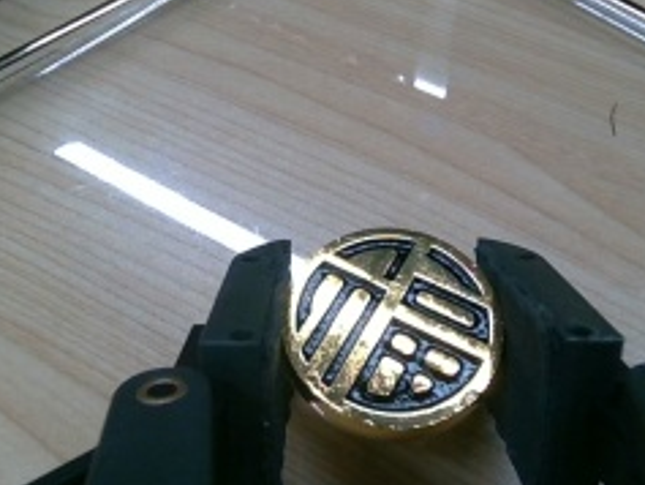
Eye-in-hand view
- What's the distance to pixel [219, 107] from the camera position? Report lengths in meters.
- About 0.153 m.
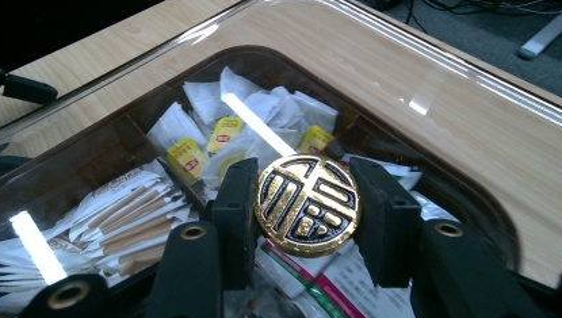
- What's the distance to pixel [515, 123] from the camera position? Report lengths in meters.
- About 0.281 m.
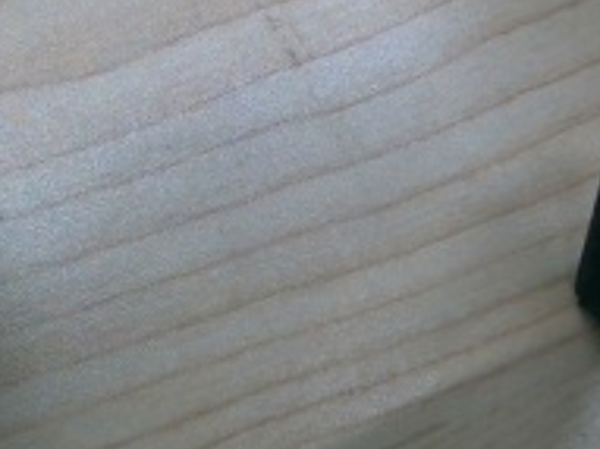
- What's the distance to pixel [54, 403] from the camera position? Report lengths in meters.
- About 0.087 m.
